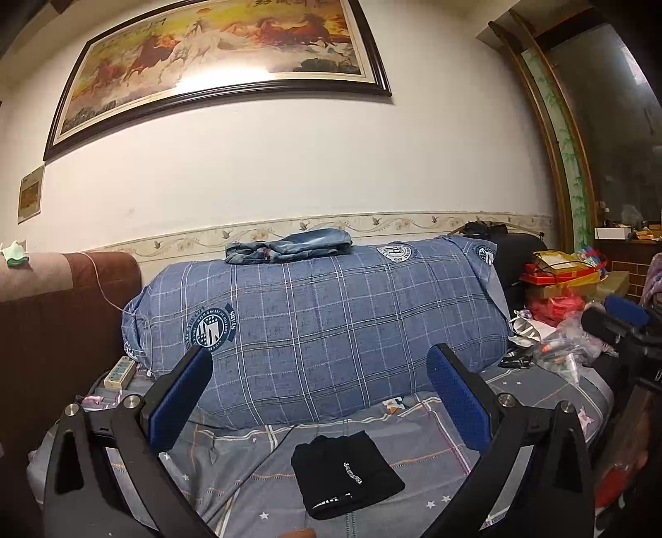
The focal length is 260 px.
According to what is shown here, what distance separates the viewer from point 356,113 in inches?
39.11

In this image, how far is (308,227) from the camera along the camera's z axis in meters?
0.981

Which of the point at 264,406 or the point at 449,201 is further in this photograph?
the point at 449,201

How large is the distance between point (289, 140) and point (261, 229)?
1.298 feet

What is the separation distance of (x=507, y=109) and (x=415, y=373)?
1862 mm

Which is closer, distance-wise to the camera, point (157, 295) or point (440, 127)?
point (157, 295)

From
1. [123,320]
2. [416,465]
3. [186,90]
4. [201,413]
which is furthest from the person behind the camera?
[186,90]

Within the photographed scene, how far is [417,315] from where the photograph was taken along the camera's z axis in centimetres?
74.3

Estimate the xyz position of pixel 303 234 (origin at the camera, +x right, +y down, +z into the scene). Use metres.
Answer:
(-0.058, -0.137, 0.938)

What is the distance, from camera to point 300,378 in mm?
648

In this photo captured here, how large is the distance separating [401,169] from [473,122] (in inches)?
26.88

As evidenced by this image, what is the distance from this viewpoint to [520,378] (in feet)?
1.834

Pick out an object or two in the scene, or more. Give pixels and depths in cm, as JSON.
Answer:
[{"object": "power strip", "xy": [120, 371], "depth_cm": 52.6}, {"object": "big rolled blue plaid quilt", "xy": [323, 327], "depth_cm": 69.8}, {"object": "grey patterned bed sheet", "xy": [418, 451], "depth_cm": 42.0}]

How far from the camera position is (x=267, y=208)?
3.147 ft

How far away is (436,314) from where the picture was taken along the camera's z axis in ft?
2.467

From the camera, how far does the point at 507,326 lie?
774mm

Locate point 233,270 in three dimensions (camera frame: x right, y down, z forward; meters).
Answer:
(-0.255, -0.002, 0.737)
